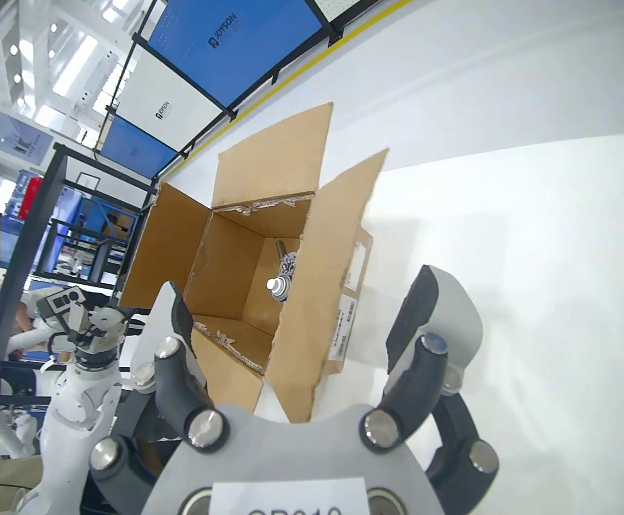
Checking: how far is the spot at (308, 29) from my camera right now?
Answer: 175.7cm.
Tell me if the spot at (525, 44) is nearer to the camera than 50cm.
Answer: Nope.
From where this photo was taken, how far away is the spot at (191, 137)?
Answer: 321.0cm.
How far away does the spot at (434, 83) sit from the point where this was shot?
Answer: 108.9cm.
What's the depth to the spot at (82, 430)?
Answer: 41.0cm.
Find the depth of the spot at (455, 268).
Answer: 30.8cm.
